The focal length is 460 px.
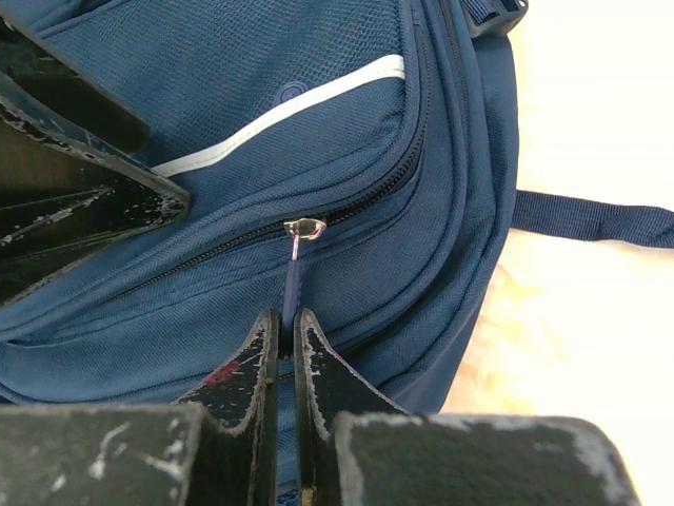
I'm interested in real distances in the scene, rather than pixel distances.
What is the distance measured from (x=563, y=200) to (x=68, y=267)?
0.845 feet

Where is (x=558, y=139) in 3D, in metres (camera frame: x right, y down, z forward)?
(0.135, -0.070, 0.290)

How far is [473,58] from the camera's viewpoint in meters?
0.20

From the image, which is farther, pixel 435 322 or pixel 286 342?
pixel 435 322

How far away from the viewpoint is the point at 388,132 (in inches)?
5.89

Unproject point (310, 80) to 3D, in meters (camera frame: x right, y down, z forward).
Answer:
(-0.010, -0.064, 0.169)

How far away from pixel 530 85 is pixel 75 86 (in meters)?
0.27

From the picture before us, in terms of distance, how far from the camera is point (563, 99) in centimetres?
29.7

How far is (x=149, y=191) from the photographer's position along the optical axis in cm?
15.1

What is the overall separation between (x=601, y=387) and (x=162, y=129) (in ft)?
0.83

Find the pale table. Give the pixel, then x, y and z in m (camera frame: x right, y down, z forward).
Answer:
(655, 95), at (0.193, -0.096, 0.290)

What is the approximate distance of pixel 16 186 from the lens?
11.8 centimetres

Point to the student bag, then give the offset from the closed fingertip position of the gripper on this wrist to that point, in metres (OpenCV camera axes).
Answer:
(360,148), offset (0.023, -0.056, 0.002)

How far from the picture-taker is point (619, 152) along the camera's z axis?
0.28 m

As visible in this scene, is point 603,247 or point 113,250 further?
point 603,247

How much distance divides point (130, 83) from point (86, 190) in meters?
0.10

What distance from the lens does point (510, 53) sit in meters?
0.23

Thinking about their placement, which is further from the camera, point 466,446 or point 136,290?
point 136,290

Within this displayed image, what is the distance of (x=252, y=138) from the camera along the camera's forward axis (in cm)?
17.0
